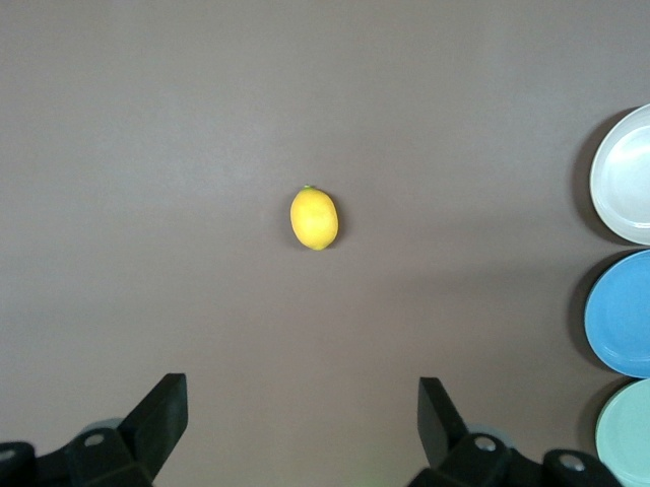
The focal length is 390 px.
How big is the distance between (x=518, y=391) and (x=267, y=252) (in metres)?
0.443

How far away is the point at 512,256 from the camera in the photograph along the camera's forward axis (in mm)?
579

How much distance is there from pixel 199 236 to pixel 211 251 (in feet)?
0.092

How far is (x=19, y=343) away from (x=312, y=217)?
1.719ft

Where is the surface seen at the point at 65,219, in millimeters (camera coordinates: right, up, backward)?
(-401, 43, -595)

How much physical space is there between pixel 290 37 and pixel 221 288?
378mm

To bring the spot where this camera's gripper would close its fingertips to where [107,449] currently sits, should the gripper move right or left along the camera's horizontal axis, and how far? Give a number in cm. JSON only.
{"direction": "left", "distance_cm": 4.8}

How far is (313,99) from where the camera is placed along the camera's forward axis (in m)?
0.559

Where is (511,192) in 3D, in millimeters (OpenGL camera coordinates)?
(265, 80, -566)

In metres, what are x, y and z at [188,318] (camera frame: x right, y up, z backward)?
(-0.217, -0.109, -0.610)

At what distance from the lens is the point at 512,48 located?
1.770ft

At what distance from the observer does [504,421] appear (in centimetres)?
61.5

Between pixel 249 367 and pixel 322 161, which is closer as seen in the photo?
pixel 322 161

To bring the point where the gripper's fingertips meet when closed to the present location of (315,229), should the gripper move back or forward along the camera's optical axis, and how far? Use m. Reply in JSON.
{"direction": "forward", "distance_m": 0.360}

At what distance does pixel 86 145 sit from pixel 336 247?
0.400 meters

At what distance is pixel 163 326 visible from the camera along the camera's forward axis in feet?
2.013

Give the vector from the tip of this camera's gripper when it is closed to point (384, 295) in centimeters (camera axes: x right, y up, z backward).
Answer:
(9.5, -1.0, -43.0)

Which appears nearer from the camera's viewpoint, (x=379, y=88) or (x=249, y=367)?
(x=379, y=88)

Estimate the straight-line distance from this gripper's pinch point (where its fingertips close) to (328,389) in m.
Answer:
0.481

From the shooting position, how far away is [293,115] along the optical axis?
563 millimetres

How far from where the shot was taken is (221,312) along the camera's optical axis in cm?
60.7

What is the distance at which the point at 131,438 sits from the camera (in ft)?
0.376

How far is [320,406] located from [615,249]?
504 mm

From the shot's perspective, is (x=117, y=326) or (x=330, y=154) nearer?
(x=330, y=154)

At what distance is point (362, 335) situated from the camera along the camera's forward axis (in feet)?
1.981
